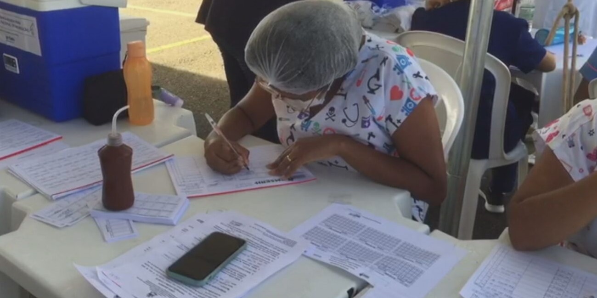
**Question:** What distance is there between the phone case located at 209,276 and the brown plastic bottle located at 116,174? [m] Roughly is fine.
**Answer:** 0.33

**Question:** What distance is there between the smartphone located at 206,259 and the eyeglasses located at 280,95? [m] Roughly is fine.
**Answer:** 0.52

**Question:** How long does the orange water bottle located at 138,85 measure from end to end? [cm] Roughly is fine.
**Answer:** 21

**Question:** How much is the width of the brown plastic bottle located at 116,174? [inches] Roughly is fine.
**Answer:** 2

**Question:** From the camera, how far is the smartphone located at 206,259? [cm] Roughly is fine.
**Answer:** 173

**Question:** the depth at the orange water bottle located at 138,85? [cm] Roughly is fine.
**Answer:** 233

